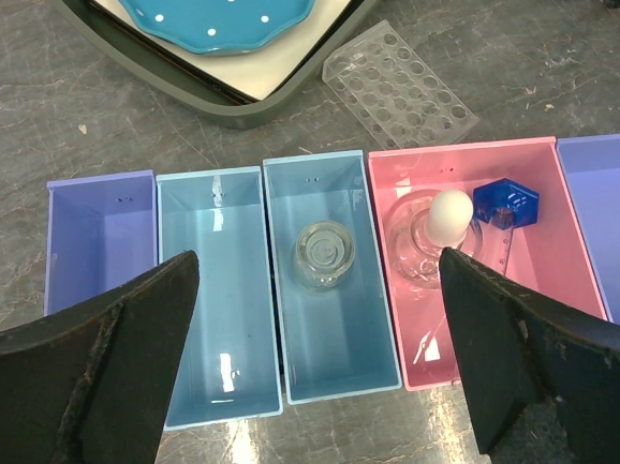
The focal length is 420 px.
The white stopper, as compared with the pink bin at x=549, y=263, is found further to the left in the image.
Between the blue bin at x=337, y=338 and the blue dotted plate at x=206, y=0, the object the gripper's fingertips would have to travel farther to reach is the blue dotted plate.
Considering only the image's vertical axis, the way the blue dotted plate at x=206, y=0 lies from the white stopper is up.
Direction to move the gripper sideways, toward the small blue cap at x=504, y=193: right.
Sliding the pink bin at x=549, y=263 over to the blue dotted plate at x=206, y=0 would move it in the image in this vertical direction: up.
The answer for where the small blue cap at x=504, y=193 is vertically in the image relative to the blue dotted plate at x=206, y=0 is down.
